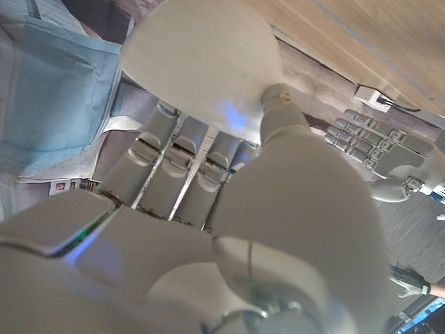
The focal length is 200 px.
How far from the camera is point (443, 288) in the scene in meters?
1.210

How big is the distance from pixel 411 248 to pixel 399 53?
1697mm

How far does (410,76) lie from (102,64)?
74.9 cm

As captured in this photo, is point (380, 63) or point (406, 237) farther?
point (406, 237)

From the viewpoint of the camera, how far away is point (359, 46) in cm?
50.6

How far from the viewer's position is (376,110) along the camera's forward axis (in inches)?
37.10

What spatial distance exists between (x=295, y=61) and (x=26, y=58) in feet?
2.401

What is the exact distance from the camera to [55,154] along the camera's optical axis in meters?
0.504

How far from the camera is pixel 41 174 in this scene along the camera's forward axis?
1.711 ft

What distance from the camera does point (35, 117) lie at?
452mm

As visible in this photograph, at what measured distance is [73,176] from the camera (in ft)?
1.921

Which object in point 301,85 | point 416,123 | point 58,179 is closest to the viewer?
point 58,179

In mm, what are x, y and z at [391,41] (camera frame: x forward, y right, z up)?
(419, 324, 222)

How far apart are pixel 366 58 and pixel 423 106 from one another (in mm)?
392

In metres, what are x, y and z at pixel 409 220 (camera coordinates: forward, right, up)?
(1.518, 1.314, -0.350)

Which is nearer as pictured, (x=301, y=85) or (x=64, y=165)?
(x=64, y=165)

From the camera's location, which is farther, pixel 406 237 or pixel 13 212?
pixel 406 237

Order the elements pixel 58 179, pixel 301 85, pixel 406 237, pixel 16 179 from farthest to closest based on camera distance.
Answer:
1. pixel 406 237
2. pixel 301 85
3. pixel 58 179
4. pixel 16 179

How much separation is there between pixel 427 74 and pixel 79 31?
0.756 metres

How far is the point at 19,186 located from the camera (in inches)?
19.87

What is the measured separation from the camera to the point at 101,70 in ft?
1.528

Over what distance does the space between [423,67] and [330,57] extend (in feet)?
0.875

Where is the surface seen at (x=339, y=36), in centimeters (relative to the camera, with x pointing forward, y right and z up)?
(50.2, 27.2, 28.1)
